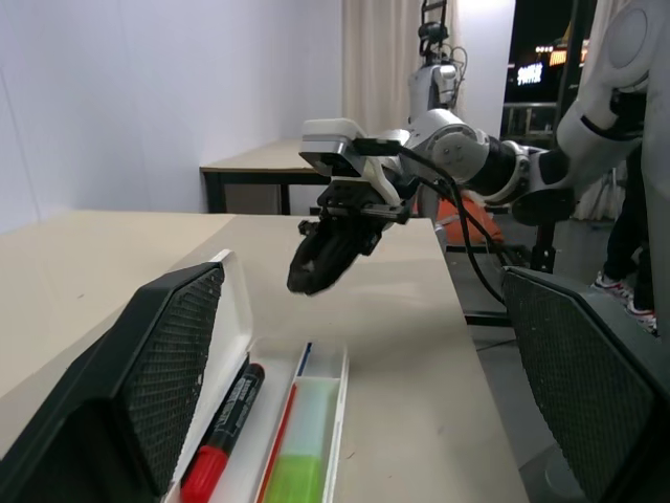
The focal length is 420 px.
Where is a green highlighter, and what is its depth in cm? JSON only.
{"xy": [296, 479], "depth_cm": 24.6}
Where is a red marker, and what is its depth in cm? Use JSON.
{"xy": [199, 486], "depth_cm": 23.3}
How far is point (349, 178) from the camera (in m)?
0.358
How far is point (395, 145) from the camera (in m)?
0.325
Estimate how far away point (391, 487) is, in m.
0.245
